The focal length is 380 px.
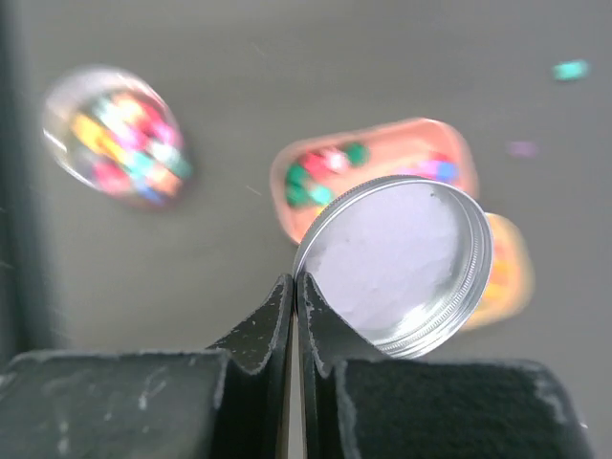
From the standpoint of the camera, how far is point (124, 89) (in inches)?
11.46

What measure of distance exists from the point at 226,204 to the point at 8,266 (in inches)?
7.90

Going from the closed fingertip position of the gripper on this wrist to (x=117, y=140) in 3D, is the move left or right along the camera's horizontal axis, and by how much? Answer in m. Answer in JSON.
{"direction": "left", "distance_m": 0.151}

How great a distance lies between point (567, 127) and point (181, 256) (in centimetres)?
46.5

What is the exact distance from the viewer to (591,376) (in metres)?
0.423

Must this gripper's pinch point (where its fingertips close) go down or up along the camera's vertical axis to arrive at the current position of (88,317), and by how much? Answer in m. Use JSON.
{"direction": "down", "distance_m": 0.056}

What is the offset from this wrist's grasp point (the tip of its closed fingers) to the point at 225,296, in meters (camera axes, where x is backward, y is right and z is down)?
(-0.207, -0.073, 0.041)

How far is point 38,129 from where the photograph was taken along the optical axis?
338mm

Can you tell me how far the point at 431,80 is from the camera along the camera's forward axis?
0.414 m

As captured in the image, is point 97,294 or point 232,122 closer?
point 97,294

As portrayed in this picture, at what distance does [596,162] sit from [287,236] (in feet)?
1.271

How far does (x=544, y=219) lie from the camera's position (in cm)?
42.8

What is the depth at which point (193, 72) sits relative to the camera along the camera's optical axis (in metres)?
0.367

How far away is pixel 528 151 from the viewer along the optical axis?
1.413 feet

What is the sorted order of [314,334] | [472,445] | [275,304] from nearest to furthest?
[472,445]
[314,334]
[275,304]

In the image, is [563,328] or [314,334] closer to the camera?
[314,334]

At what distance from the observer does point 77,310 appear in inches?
13.09

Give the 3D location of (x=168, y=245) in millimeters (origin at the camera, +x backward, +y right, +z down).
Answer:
(-350, -129, 12)

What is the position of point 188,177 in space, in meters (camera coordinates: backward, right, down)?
(-0.358, -0.112, -0.053)

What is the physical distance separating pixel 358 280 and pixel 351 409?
13.3 centimetres

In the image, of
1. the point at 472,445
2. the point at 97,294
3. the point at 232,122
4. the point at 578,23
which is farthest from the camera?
the point at 578,23

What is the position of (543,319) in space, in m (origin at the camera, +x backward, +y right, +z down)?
(-0.418, 0.268, 0.098)

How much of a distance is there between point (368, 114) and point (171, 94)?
20.0 cm

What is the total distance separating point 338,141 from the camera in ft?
1.198

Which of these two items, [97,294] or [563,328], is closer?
[97,294]

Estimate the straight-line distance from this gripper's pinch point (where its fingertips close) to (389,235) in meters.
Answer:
0.044

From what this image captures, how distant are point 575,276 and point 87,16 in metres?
0.585
